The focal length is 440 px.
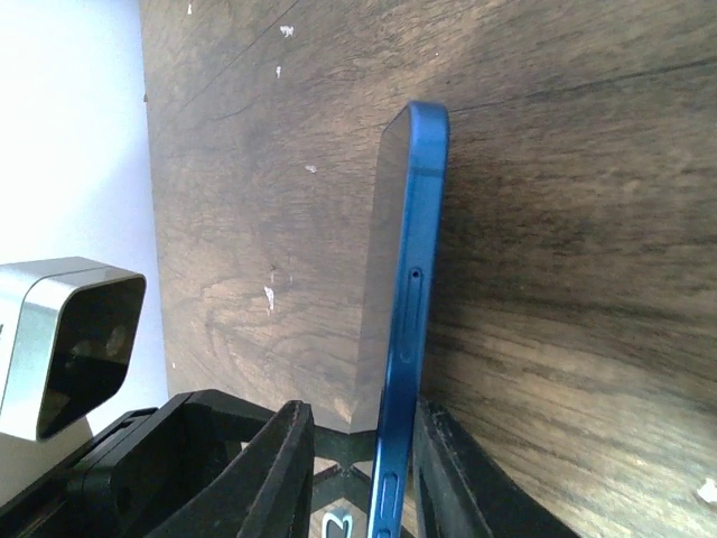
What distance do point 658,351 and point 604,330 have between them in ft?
0.037

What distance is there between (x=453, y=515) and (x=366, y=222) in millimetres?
119

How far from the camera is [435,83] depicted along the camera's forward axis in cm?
13.4

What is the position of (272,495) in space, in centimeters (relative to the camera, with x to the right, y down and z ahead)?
(-1.2, 3.2, 6.1)

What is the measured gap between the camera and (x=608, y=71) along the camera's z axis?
0.092 meters

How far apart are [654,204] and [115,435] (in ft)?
0.579

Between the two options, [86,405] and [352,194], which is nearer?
[86,405]

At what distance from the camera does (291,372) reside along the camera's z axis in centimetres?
24.0

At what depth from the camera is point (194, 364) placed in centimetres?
42.7

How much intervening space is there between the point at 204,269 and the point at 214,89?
14.3cm

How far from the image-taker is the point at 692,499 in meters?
0.087

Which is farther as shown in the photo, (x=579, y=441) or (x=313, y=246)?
(x=313, y=246)

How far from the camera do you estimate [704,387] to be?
8.3cm

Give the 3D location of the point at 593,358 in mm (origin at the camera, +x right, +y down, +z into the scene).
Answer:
(55, 21, 101)

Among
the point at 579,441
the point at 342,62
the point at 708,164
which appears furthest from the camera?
the point at 342,62

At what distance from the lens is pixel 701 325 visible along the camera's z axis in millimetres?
83

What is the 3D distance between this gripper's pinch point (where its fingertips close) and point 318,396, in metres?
0.125

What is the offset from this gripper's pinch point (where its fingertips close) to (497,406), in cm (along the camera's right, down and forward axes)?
(3.9, 0.5, 3.0)

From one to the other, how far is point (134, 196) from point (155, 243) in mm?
67

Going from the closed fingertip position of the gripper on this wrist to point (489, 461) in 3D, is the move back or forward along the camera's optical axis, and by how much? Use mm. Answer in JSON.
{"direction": "back", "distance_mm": 30}

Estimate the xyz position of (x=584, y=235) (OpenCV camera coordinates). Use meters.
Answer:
(0.052, -0.008, 0.100)

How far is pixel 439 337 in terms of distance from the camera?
5.58 inches

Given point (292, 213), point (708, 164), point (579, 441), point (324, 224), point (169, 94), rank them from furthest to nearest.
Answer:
1. point (169, 94)
2. point (292, 213)
3. point (324, 224)
4. point (579, 441)
5. point (708, 164)

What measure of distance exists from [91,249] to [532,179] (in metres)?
0.586

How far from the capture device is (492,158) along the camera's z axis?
11.9 cm

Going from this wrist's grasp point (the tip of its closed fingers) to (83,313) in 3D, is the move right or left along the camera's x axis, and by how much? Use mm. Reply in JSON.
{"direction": "left", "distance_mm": 75}
